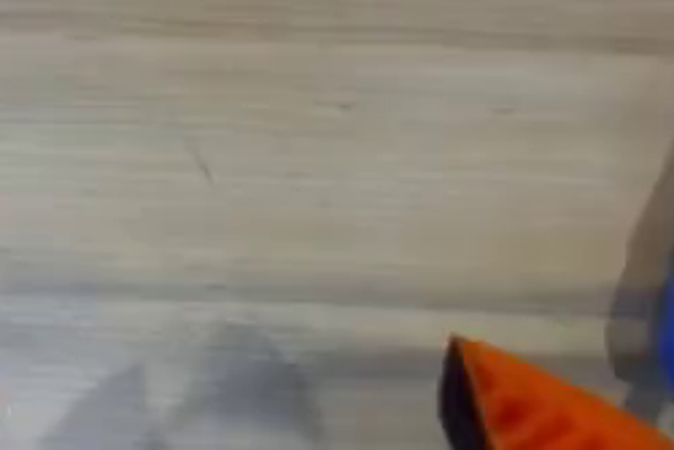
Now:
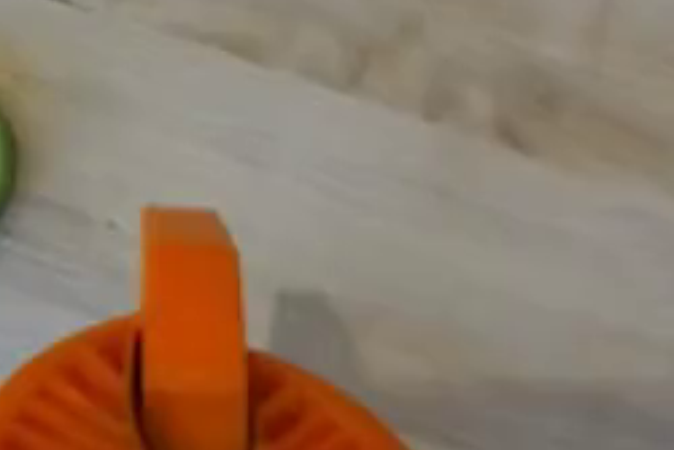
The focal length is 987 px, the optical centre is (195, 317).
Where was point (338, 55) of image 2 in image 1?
out of view
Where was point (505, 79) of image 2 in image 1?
out of view
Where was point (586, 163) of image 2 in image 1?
out of view
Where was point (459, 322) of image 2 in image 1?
out of view
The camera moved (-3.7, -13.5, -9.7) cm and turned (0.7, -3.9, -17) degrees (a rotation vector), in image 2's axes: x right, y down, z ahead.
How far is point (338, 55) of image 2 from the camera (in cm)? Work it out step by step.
In image 1: out of view, so can't triangulate
Depth by eye ≈ 45.6 cm
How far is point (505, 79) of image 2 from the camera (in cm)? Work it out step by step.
In image 1: out of view, so can't triangulate
Depth by eye ≈ 45.0 cm
